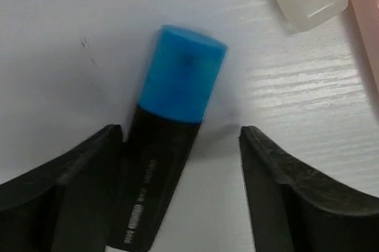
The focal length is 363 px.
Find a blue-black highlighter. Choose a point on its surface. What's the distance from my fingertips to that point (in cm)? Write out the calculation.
Where the fingertips would meet: pixel (180, 132), depth ≈ 14.9 cm
Blue-black highlighter: pixel (164, 162), depth ≈ 14.6 cm
Ahead = object depth − fingertip depth = 14.6 − 14.9 = -0.3 cm
Right of the fingertips ≈ -0.6 cm
Down from the fingertips ≈ 1.2 cm
Distance = √(ahead² + right² + down²) = √((-0.3)² + (-0.6)² + 1.2²) = 1.4 cm
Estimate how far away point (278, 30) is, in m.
0.145
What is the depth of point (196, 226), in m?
0.175
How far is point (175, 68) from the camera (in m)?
0.136
